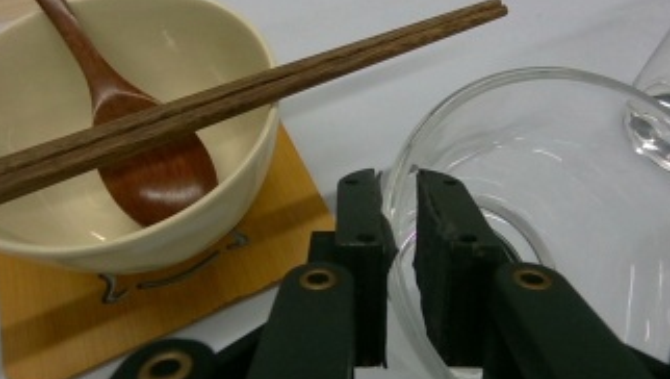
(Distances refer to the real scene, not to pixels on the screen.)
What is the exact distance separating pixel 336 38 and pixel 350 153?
0.088m

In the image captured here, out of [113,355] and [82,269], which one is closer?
[82,269]

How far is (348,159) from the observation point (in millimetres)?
232

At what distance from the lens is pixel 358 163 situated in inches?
9.09

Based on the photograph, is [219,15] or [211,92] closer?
[211,92]

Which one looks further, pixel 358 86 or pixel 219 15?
pixel 358 86

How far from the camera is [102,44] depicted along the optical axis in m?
0.202

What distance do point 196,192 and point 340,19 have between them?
161 mm

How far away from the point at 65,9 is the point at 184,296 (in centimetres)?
12.6

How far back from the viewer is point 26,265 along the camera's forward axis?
0.660 ft

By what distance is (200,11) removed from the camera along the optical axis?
0.632 feet

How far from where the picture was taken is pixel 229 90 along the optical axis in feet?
0.507

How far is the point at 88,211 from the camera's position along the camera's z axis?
0.671 ft

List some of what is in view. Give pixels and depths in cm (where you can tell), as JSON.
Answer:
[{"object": "cream bowl", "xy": [23, 103], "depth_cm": 19.1}, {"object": "reddish-brown spoon", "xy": [142, 159]}, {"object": "orange-tan mat", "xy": [273, 238], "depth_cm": 20.6}, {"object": "clear glass", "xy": [585, 228]}]

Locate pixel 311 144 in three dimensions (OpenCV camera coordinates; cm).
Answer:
(-1.2, -2.4, 23.7)

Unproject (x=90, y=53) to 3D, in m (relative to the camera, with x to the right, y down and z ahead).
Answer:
(-0.098, -0.055, 0.184)

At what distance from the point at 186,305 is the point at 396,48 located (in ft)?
0.440

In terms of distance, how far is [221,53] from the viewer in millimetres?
201
